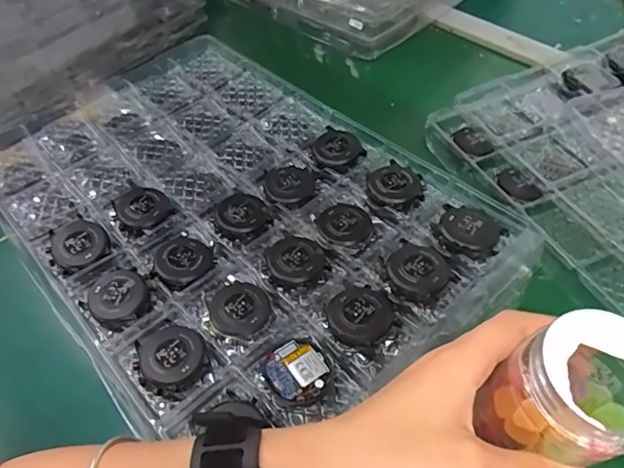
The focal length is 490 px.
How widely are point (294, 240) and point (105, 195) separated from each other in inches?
7.35

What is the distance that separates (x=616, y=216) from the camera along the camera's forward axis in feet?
1.424

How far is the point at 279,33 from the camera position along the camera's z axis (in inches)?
28.69

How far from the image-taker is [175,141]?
0.482 meters

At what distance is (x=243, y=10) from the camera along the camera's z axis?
0.750 m

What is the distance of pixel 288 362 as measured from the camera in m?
0.317

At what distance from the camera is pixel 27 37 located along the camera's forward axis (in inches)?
20.06

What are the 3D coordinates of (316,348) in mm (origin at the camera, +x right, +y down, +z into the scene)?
(3, 77, 329)

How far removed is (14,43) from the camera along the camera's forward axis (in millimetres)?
506

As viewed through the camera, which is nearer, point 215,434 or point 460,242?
point 215,434

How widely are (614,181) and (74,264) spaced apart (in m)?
0.471

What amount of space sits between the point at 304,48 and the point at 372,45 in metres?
0.124

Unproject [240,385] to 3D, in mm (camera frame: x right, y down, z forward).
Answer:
(-47, 99, 315)

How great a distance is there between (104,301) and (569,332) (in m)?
0.290

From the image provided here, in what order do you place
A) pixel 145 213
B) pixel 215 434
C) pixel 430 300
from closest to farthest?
pixel 215 434 → pixel 430 300 → pixel 145 213

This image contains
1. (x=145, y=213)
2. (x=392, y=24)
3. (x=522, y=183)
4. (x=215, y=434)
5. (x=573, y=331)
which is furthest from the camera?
(x=392, y=24)

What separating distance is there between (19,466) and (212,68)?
0.447 m

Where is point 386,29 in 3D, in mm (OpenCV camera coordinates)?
(93, -258, 621)

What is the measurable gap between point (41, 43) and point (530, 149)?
1.746 feet

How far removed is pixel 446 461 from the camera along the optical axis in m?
0.201

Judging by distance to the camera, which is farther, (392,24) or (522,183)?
(392,24)

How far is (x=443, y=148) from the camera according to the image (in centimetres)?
54.0
